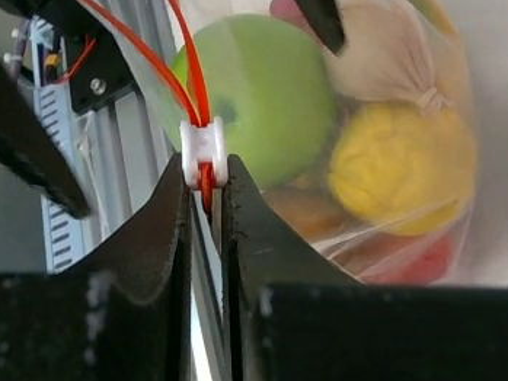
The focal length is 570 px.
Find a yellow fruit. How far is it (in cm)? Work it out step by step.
Pixel: (402, 163)
Opposite edges: (330, 161), (475, 177)
Size in pixels = sqrt((475 - 330)^2 + (177 - 161)^2) = 146 px
True size ≈ 6.6 cm
Depth = focal length * true size / size in pixels = 570 * 6.6 / 146 = 25.8 cm
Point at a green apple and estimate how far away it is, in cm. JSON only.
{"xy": [270, 90], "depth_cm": 24.6}
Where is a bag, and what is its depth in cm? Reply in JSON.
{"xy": [357, 144], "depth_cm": 24.7}
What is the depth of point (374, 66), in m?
0.249
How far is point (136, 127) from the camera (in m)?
0.473
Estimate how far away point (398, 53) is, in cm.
24.8
